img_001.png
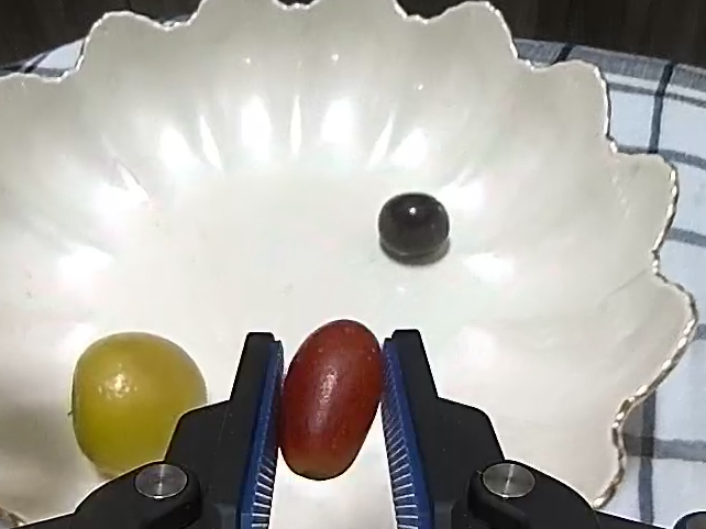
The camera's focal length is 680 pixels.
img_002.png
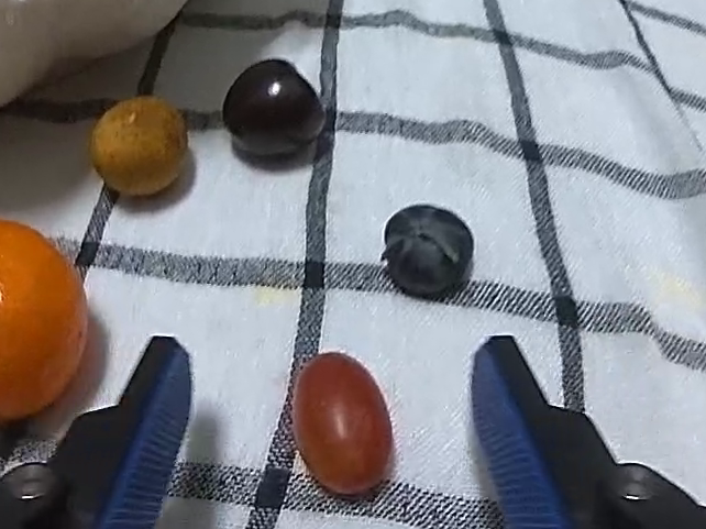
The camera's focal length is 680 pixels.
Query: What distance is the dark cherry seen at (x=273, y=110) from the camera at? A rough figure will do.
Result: 177 mm
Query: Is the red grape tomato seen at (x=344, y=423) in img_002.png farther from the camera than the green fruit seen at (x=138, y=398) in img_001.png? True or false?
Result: false
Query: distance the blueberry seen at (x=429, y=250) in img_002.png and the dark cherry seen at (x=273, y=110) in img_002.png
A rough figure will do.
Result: 57 mm
